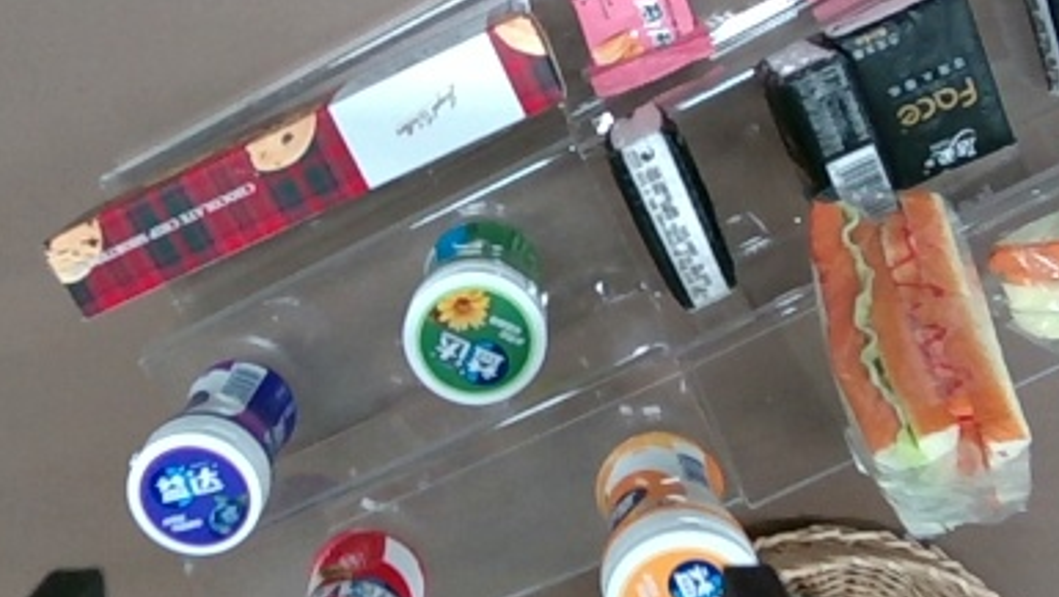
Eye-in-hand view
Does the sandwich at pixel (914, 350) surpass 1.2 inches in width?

yes

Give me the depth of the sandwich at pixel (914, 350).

about 0.341 metres

